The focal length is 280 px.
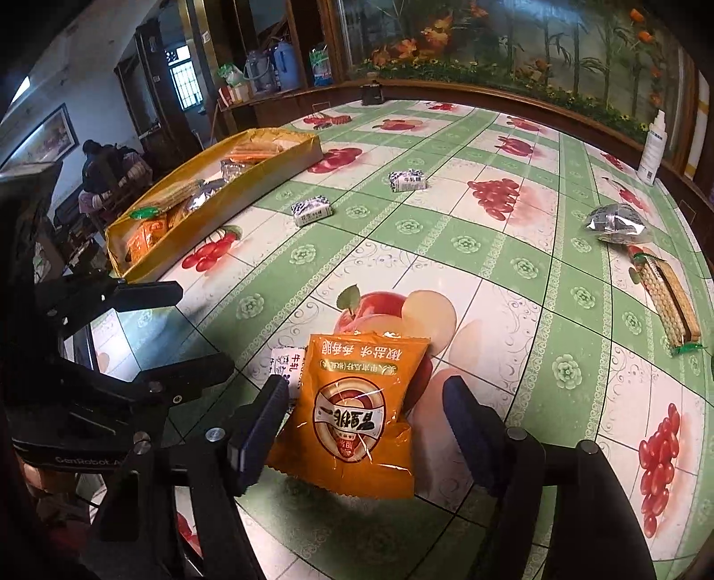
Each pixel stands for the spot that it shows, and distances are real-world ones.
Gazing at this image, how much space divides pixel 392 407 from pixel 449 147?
13.93 inches

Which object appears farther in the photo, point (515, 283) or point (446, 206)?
point (446, 206)

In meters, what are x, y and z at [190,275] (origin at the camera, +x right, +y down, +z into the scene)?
(-0.160, -0.030, 0.216)

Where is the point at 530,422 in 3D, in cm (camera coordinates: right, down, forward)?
(8.6, 5.9, 11.4)

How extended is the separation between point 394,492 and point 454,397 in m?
0.046

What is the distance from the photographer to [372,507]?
10.1cm

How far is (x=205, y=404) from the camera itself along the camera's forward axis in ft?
0.459

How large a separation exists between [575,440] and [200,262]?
0.317m

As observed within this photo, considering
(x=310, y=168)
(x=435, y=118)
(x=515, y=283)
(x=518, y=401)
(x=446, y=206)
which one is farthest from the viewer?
(x=435, y=118)

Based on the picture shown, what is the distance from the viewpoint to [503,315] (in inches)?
6.10

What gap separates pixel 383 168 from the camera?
290 mm

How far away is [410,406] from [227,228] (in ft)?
0.808

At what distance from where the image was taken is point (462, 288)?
0.171m

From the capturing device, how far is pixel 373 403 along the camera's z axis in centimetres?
11.6

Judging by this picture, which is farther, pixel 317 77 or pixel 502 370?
pixel 317 77

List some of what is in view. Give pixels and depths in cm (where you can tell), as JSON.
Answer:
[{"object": "silver packet", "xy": [615, 223]}, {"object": "orange snack packet", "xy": [357, 406], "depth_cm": 11.8}, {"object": "small white wrapped candy", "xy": [286, 361], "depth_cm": 13.6}, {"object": "cracker pack", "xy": [669, 304]}, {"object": "tabletop", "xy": [491, 258], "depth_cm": 18.4}]

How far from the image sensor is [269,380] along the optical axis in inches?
4.15

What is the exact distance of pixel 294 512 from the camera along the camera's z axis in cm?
10.1
